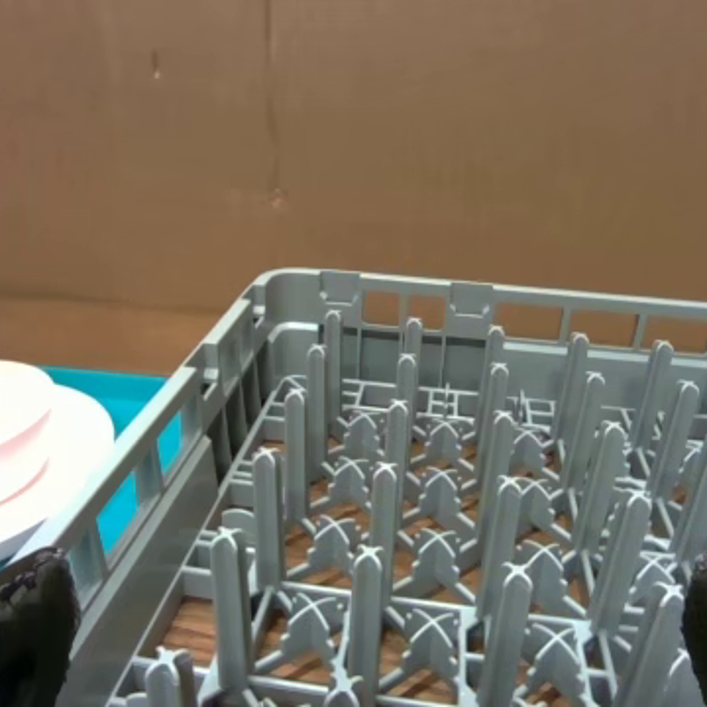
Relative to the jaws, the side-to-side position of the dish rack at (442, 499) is 3.6 cm right.
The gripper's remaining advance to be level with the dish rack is 22.4 cm.
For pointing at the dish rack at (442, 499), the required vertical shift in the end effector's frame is down.
